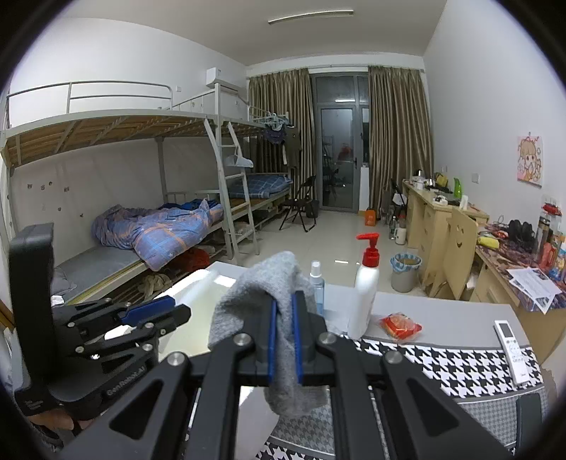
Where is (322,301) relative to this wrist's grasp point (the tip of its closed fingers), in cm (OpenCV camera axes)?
(7.6, 8.1, 28.5)

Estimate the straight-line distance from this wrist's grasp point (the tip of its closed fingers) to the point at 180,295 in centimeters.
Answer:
19.0

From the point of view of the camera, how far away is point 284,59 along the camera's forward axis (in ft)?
10.08

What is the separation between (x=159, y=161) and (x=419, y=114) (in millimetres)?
3942

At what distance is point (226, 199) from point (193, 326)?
170.8cm

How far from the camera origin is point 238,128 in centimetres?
257.1

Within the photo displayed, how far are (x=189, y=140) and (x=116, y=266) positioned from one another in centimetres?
217.8

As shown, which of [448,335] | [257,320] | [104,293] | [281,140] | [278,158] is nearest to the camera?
[257,320]

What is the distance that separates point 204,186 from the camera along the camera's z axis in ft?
10.04

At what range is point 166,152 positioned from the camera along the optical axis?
2.31 m

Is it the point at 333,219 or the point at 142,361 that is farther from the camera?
the point at 333,219

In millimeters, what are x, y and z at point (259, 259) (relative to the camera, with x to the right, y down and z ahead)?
(-265, 186, 2323)

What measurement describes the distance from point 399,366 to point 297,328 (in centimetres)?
4.6

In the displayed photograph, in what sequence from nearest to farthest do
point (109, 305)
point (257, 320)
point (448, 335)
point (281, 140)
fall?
point (257, 320), point (109, 305), point (448, 335), point (281, 140)

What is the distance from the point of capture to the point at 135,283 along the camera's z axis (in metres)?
1.57

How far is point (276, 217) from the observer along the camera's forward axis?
3701 mm

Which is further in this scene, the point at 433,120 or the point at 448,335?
the point at 433,120

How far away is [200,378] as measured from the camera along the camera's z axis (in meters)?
0.06

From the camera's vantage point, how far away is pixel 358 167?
3535 mm

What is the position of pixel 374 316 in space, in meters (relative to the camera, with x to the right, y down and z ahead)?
(0.196, 0.161, 0.419)

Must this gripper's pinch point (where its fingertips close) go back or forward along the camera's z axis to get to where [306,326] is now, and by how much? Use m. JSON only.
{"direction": "back", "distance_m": 0.041}

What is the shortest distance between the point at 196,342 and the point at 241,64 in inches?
187.86

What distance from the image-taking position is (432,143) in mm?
2682

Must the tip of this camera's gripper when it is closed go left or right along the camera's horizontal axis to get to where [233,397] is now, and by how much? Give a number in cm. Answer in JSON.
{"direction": "left", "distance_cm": 1.7}

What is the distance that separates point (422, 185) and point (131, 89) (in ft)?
11.89

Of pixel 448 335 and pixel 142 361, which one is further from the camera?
pixel 448 335

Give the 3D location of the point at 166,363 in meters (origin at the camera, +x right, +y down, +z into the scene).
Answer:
(-0.043, 0.044, 0.062)
